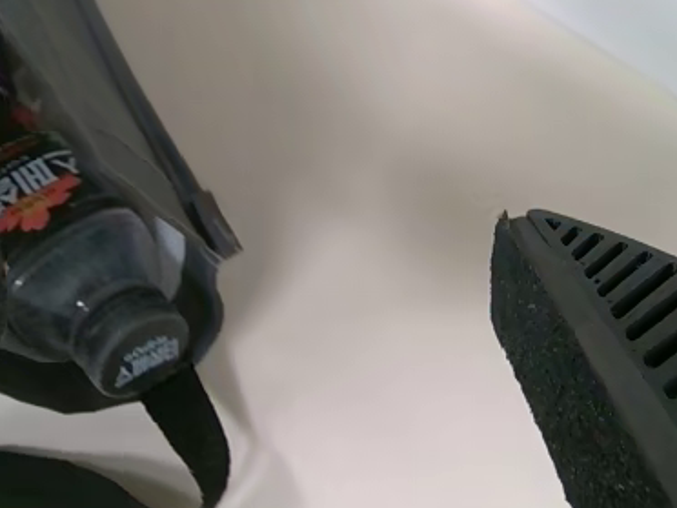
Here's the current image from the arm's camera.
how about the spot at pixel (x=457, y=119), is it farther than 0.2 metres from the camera yes
